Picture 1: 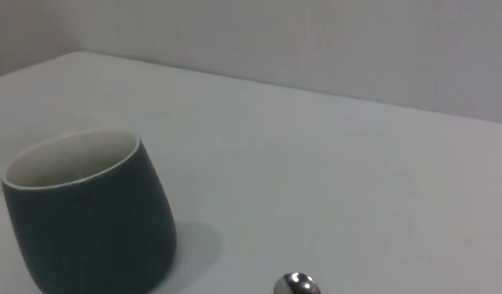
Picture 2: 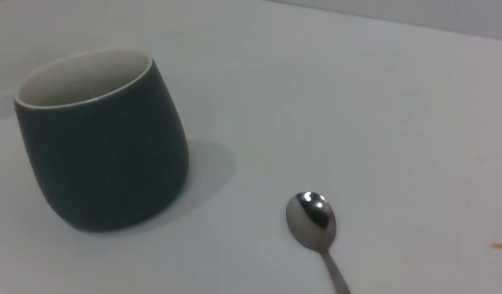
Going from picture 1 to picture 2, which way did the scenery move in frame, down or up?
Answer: up
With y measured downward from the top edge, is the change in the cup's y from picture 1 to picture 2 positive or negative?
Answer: negative
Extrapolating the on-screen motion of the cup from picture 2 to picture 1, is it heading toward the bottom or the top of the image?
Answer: the bottom
